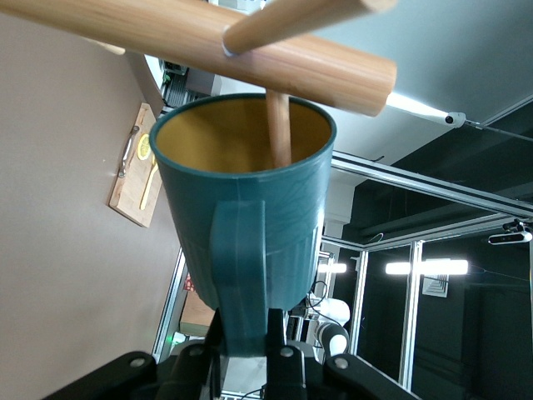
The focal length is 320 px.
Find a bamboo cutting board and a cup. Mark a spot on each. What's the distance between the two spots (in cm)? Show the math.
Bamboo cutting board: at (128, 191), depth ≈ 70.2 cm
Cup: at (248, 216), depth ≈ 10.6 cm
Offset in the image plane ≈ 30.1 cm
Depth offset = 70.2 - 10.6 = 59.6 cm
Straight-line distance = √(offset in the image plane² + depth offset²) = √(30.1² + 59.6²) = 66.8 cm
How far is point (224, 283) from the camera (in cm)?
10.2
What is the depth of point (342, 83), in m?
0.12
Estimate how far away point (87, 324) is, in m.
0.69
